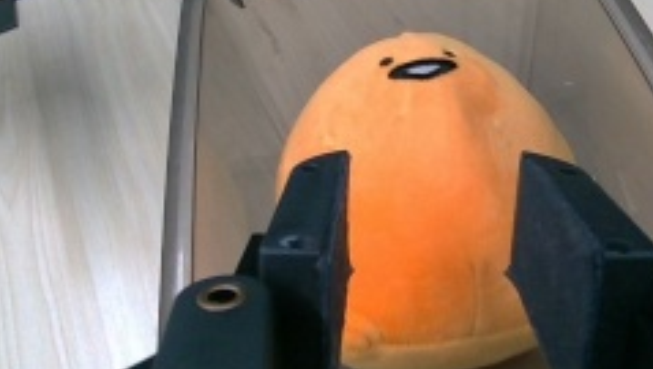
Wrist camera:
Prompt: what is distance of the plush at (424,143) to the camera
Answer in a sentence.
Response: Judging by eye, the plush at (424,143) is 20.5 centimeters from the camera.

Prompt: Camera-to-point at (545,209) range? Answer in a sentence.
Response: The range from the camera to the point at (545,209) is 9.0 centimeters.

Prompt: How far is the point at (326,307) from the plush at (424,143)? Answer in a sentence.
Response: The vector from the point at (326,307) to the plush at (424,143) has a length of 13.8 centimeters.

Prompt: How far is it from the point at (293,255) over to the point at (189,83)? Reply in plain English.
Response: Straight-line distance, the point at (293,255) to the point at (189,83): 16.0 centimeters.

